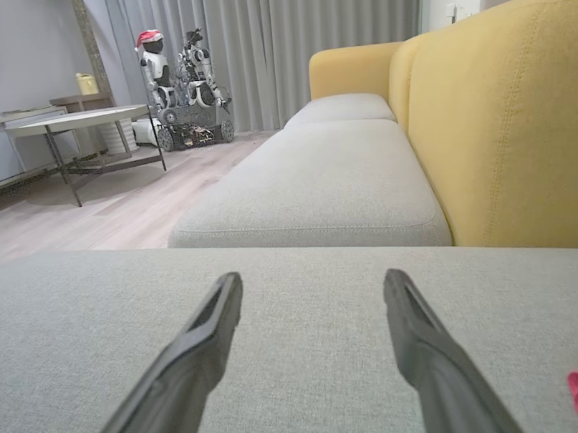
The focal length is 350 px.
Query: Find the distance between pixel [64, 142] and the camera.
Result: 2.82 meters
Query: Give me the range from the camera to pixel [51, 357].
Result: 0.33 meters
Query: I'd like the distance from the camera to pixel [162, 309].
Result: 0.37 meters
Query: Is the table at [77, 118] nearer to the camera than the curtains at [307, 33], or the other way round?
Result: the table
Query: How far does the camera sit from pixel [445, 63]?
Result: 0.80 meters
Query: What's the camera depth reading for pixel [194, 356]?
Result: 0.08 meters
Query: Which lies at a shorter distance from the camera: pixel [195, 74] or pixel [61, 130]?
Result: pixel [61, 130]
